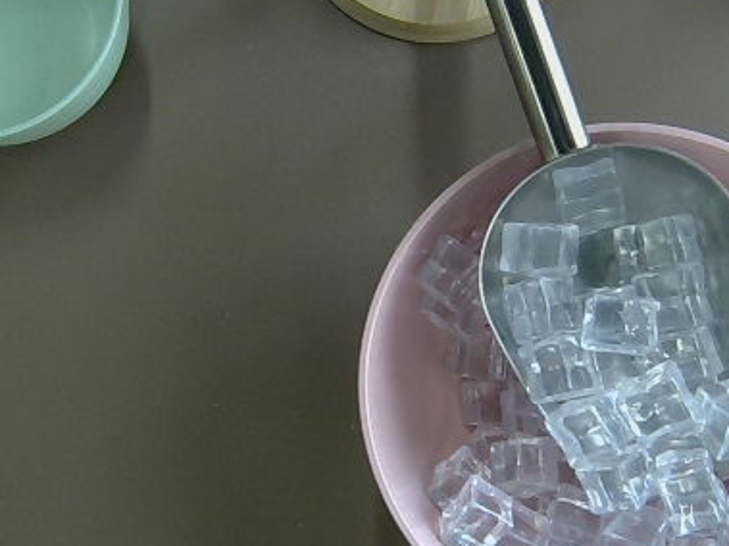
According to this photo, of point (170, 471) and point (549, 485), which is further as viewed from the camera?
point (170, 471)

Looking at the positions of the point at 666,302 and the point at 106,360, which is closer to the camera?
the point at 666,302

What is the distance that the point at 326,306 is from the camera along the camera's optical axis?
43.8cm

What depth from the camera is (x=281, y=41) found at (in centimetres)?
46.2

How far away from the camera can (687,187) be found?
331mm

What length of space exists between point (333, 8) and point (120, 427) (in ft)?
0.781

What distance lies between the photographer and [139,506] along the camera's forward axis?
42.9 cm

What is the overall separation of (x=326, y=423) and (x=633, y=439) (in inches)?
6.08

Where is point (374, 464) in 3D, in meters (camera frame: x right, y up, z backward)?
(0.004, -0.071, -0.327)

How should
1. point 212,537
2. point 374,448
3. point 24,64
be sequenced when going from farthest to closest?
point 24,64 → point 212,537 → point 374,448

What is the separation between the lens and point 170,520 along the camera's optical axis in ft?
1.401

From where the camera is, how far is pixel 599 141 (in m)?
0.342

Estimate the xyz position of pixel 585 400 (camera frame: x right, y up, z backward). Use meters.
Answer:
(0.084, -0.049, -0.335)

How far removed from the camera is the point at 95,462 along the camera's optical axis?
43.5 centimetres

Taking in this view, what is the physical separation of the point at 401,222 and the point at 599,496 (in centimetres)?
17.0

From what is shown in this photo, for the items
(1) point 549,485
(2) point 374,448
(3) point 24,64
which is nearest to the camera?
(2) point 374,448

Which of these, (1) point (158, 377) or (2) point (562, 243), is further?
(1) point (158, 377)

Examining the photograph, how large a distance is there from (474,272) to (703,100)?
160 millimetres

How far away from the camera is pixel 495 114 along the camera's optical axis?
447 mm

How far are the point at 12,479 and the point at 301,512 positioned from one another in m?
0.144

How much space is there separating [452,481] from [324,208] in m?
0.155

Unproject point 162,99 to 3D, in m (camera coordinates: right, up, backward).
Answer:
(-0.104, 0.089, -0.463)

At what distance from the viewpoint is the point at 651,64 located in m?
0.444
